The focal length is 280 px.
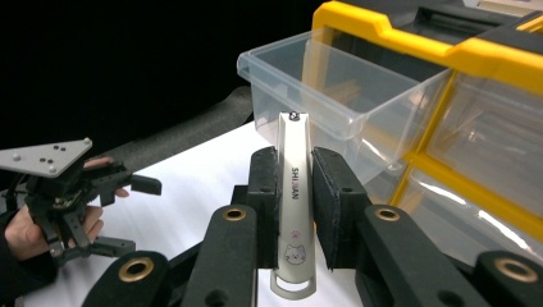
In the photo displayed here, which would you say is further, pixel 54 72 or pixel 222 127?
pixel 222 127

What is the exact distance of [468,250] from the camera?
0.250m

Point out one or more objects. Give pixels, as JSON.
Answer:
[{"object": "white nail clipper", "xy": [292, 192]}]

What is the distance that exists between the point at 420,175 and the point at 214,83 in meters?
1.547

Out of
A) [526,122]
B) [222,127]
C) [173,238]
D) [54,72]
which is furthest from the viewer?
[222,127]

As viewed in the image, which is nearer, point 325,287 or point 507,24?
point 507,24

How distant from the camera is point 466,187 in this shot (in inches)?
8.72

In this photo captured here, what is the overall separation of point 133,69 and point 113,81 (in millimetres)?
104

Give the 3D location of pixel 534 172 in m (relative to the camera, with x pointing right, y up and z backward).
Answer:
(0.176, -0.013, -0.185)

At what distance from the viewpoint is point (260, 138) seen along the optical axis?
0.610 metres

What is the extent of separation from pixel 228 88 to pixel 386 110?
167.1 cm

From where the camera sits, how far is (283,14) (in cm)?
161.2

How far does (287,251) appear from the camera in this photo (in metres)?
0.082

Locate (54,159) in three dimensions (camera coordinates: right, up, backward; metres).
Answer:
(-0.221, -0.006, -0.282)

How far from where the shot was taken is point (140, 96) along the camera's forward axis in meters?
1.400

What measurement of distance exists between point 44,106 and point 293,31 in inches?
49.58

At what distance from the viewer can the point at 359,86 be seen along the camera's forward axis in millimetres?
232

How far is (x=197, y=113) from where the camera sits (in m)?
1.727
